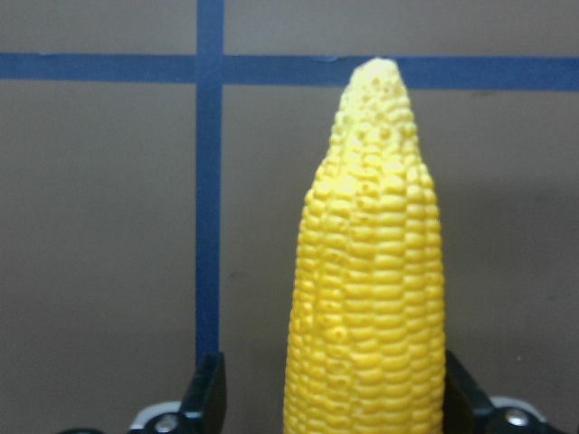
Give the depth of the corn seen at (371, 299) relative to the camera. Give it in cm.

I'd estimate 11.2 cm.

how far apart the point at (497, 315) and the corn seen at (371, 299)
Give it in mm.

Roughly 59 mm.

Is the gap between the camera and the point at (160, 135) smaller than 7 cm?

No.

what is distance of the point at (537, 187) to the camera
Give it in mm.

I'd say 134 mm.

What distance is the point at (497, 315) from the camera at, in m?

The depth is 0.143 m.

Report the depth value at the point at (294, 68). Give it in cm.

The camera is 14.1 cm from the point at (294, 68).

